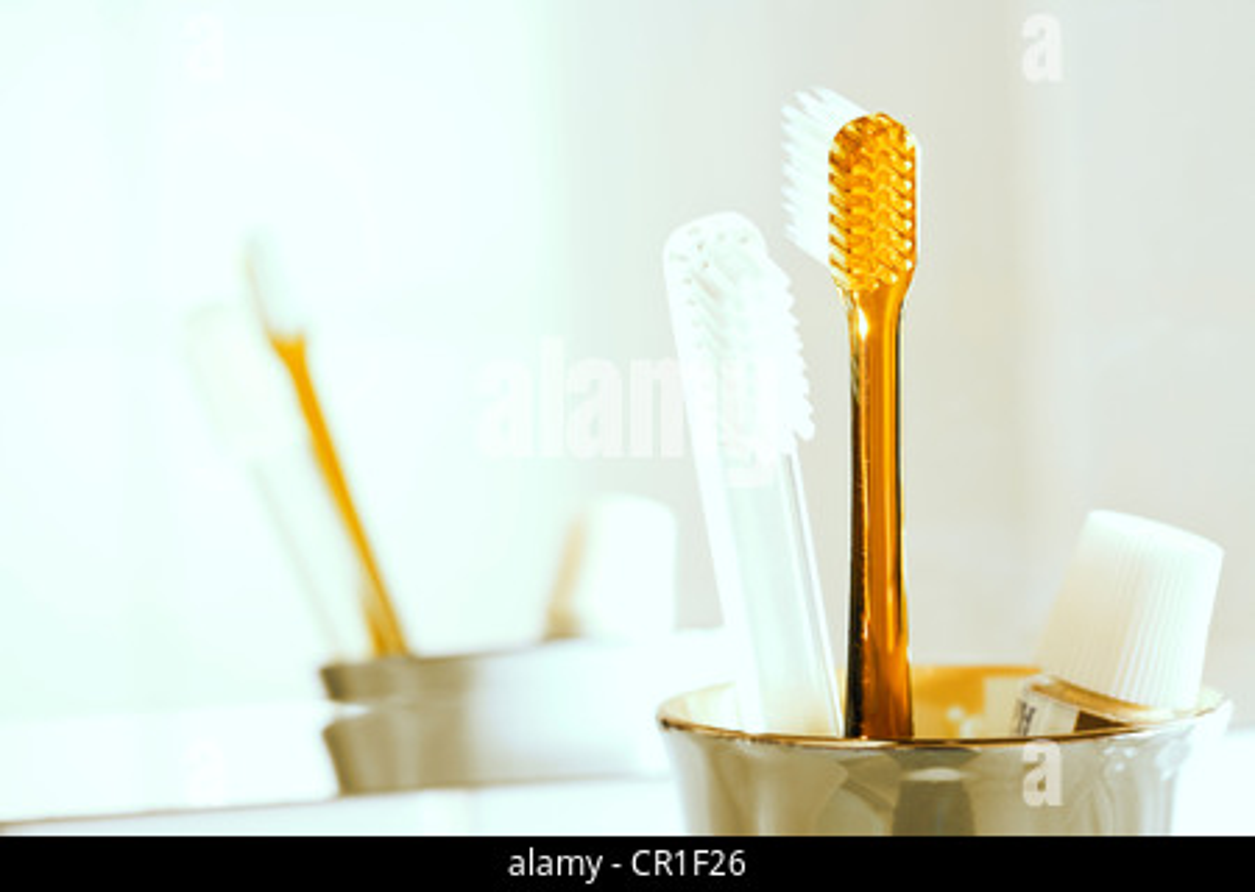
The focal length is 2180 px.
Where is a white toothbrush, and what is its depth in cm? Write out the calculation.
Pixel: (754, 466)
Opposite edges: (715, 216), (793, 728)
Size in the image = sqrt((793 - 715)^2 + (728 - 216)^2) = 518 px
Physical size ≈ 7.9 cm
Depth = focal length * physical size / size in the image = 2180 * 7.9 / 518 = 33.2 cm
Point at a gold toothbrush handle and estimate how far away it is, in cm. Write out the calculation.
Pixel: (874, 525)
Opposite edges: (874, 291), (879, 737)
Size in the image = sqrt((879 - 874)^2 + (737 - 291)^2) = 446 px
Physical size ≈ 6.4 cm
Depth = focal length * physical size / size in the image = 2180 * 6.4 / 446 = 31.3 cm
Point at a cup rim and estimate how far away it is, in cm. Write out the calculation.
Pixel: (930, 742)
Opposite edges: (662, 726), (1231, 703)
Size in the image = sqrt((1231 - 662)^2 + (726 - 703)^2) = 569 px
Physical size ≈ 8.2 cm
Depth = focal length * physical size / size in the image = 2180 * 8.2 / 569 = 31.4 cm
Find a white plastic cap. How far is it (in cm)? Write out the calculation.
Pixel: (1133, 611)
Opposite edges: (1116, 698), (1153, 522)
Size in the image = sqrt((1153 - 1116)^2 + (698 - 522)^2) = 180 px
Physical size ≈ 2.5 cm
Depth = focal length * physical size / size in the image = 2180 * 2.5 / 180 = 30.3 cm
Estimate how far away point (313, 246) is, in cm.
41.9
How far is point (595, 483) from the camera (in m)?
0.422
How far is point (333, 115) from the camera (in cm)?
41.6
